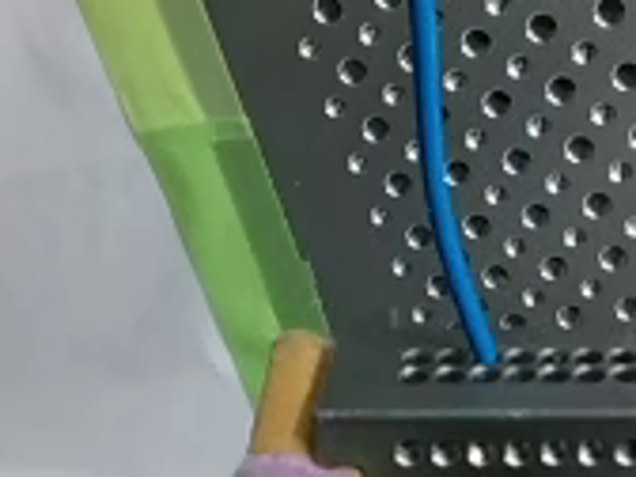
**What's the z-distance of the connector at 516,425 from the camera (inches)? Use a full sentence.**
In this image, the depth of the connector at 516,425 is roughly 4.4 inches.

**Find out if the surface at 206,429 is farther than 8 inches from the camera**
yes

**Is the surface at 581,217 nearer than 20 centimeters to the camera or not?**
no

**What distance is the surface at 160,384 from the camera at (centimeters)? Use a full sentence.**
The distance between the lens and the surface at 160,384 is 44.8 centimeters.

